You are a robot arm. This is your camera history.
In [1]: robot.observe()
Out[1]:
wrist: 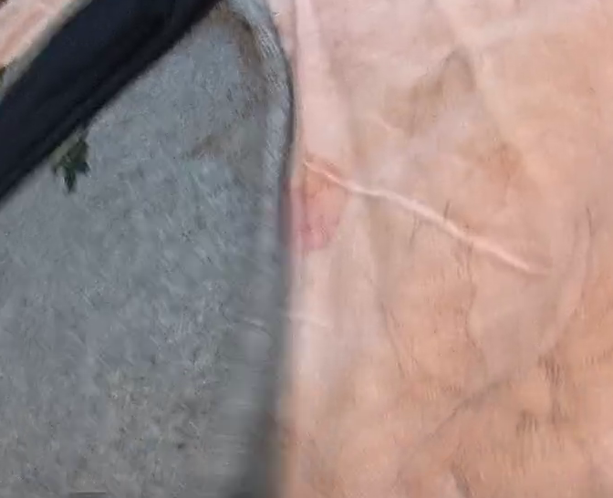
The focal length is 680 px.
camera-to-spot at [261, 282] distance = 0.18 m
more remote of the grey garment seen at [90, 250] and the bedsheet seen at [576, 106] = the grey garment
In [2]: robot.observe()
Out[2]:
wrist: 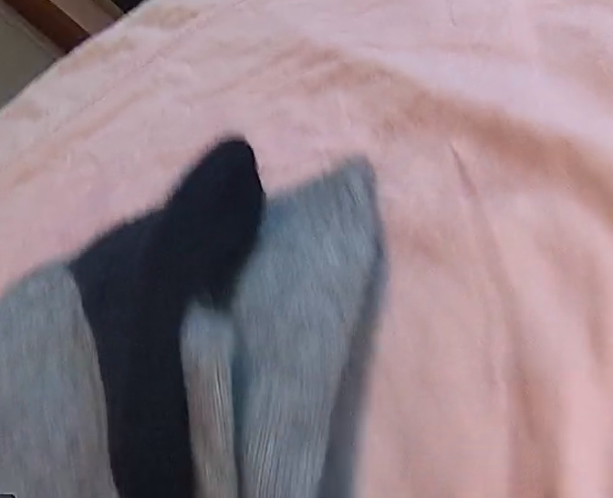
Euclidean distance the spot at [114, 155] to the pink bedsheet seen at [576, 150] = 0.30 m
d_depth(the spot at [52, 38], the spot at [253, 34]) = 1.10 m
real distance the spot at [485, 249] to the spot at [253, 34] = 0.25 m
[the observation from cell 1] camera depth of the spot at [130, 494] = 0.18 m
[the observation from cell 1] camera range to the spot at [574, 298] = 0.12 m
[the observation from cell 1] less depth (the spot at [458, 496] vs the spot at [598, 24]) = the spot at [458, 496]
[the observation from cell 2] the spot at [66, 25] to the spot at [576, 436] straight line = 1.58 m
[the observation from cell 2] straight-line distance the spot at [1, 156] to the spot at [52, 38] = 1.02 m
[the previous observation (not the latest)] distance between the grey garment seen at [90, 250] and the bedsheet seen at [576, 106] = 0.19 m
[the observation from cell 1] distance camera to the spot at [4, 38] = 0.64 m
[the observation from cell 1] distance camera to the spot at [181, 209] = 0.23 m
